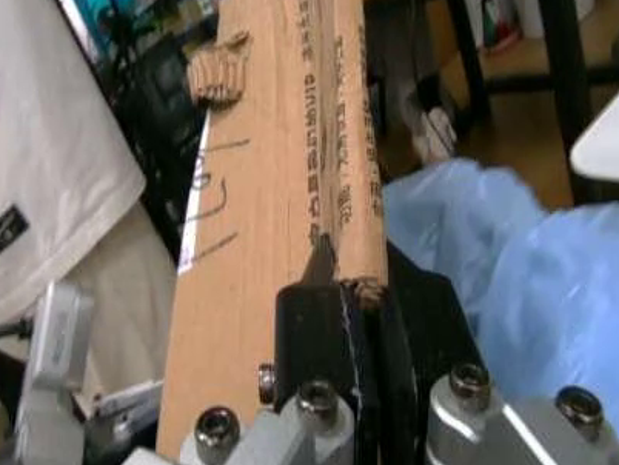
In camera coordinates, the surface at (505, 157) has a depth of 1.95 metres.
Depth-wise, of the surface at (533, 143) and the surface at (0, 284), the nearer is the surface at (0, 284).
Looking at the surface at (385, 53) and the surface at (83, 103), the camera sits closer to the surface at (83, 103).
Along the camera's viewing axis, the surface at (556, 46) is 1.05 metres out.
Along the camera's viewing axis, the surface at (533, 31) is 2.53 metres out.
